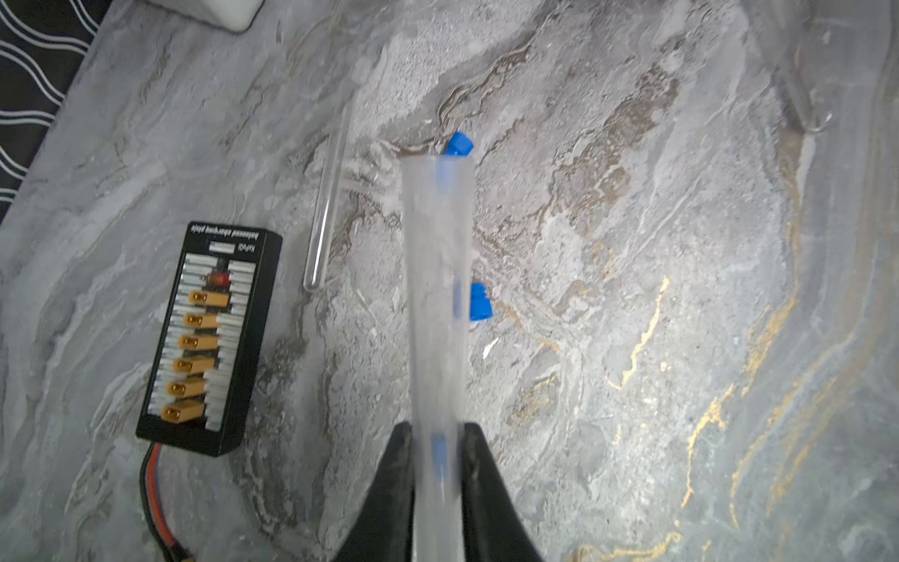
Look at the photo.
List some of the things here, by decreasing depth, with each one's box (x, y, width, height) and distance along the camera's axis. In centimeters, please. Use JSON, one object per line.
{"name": "black parallel charging board", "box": [136, 222, 146, 234], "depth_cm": 21.4}
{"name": "blue plastic cap", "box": [444, 132, 30, 24], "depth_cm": 21.0}
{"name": "blue plastic cap", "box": [470, 283, 23, 38], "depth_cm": 19.1}

